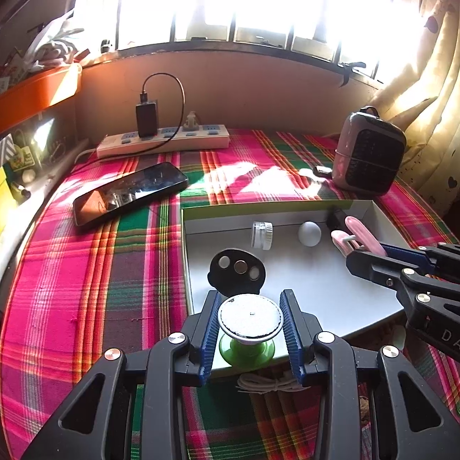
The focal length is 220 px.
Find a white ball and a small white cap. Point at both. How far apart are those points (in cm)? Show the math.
White ball: pixel (309, 234), depth ≈ 22.1 cm
Small white cap: pixel (262, 235), depth ≈ 20.4 cm
Difference across the image ≈ 5.0 cm
Depth difference = 22.1 - 20.4 = 1.7 cm
Distance = √(difference across the image² + depth difference²) = √(5.0² + 1.7²) = 5.3 cm
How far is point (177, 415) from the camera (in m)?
0.04
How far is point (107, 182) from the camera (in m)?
0.28
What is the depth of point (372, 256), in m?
0.12
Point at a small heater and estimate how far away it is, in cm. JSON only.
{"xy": [368, 156], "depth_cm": 27.9}
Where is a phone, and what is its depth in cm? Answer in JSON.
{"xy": [130, 193], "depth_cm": 24.5}
